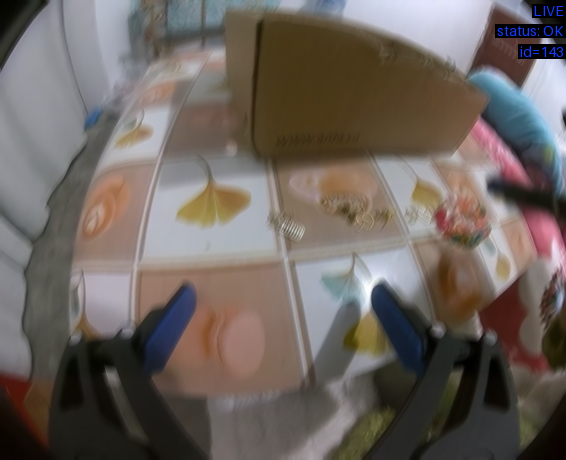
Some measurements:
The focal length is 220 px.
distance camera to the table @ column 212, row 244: 13.1 cm
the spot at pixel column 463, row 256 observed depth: 15.1 cm
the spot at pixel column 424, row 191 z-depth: 18.5 cm
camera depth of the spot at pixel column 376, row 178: 18.2 cm
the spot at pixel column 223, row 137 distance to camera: 18.5 cm
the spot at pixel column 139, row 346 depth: 5.6 cm
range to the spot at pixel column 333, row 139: 16.9 cm
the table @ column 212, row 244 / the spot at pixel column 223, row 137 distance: 10.9 cm
